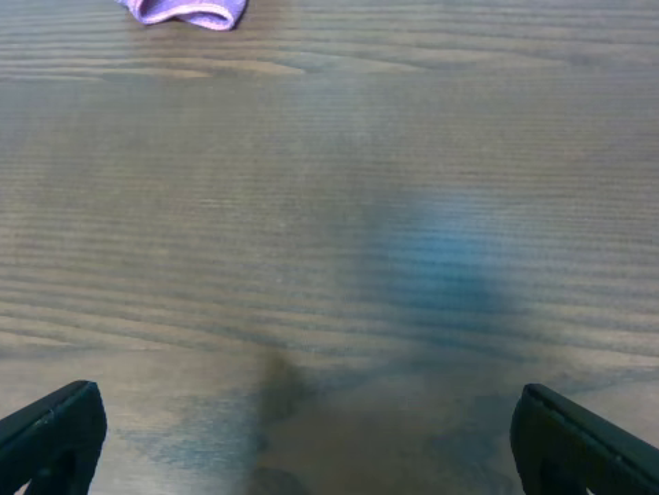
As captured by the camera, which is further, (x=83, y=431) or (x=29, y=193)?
(x=29, y=193)

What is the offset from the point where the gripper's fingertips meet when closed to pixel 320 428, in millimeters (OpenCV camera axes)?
(3, 37, 79)

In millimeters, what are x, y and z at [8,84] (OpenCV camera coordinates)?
(-218, -111, 288)

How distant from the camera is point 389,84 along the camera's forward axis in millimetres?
271

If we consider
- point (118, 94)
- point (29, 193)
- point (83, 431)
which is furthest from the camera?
point (118, 94)

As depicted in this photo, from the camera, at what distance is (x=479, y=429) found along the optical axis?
0.173 metres

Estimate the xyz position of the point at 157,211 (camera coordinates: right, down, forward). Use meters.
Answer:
(-0.091, -0.019, 0.230)

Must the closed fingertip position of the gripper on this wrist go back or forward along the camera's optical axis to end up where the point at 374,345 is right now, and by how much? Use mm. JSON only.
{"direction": "forward", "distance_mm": 95}

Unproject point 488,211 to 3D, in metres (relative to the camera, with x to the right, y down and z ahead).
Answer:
(0.077, -0.018, 0.223)

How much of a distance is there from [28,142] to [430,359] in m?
0.261

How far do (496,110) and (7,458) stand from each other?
0.263 metres

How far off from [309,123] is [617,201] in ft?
0.534

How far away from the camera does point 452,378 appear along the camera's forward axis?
182 millimetres

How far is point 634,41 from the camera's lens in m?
0.282

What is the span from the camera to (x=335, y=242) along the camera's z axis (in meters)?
0.217

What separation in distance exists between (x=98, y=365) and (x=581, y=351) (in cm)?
20.4

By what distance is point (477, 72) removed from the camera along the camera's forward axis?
0.274 meters

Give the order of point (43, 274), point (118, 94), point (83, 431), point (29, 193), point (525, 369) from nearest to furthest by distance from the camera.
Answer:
point (83, 431), point (525, 369), point (43, 274), point (29, 193), point (118, 94)

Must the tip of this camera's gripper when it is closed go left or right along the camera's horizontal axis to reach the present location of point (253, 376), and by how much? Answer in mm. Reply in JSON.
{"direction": "left", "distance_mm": 26}

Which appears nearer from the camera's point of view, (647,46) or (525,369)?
(525,369)

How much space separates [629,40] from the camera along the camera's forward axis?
11.13 inches

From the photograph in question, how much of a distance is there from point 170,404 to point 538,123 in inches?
9.25

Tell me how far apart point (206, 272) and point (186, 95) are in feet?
0.422

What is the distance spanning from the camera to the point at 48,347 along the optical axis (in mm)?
194

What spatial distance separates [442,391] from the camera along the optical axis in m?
0.180

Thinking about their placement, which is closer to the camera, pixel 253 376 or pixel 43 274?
pixel 253 376

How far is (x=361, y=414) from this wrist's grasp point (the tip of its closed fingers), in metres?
0.090
